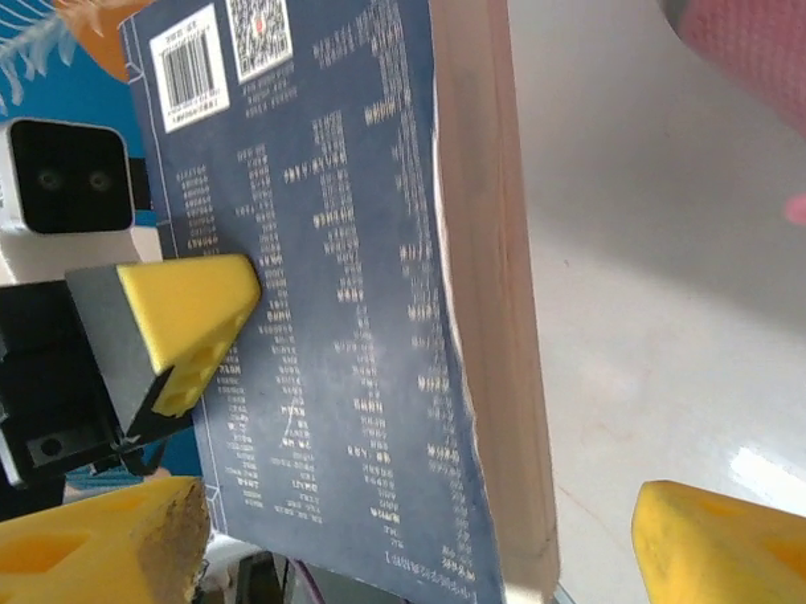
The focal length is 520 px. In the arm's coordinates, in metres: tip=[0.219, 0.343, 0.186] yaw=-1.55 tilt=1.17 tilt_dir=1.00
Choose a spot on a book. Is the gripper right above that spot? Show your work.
Book: pixel (331, 142)
Spot straight below the gripper: right of the image
Error right in the image ≈ -0.037 m
Error up in the image ≈ 0.080 m
Image right, in the arm's axes = (cos(yaw), sin(yaw)) = (cos(-1.55), sin(-1.55)) = (0.021, -1.000)
Image up, in the arm's axes = (-sin(yaw), cos(yaw)) = (1.000, 0.021)
Move = error right × image right + error up × image up = -0.037 × (0.021, -1.000) + 0.080 × (1.000, 0.021) = (0.079, 0.039) m
New position = tip + move = (0.219, 0.343) + (0.079, 0.039) = (0.298, 0.382) m
Length of the move = √(0.079² + 0.039²) = 0.088 m
Lined up (within 0.02 m)? 0.088 ≥ 0.02, so no
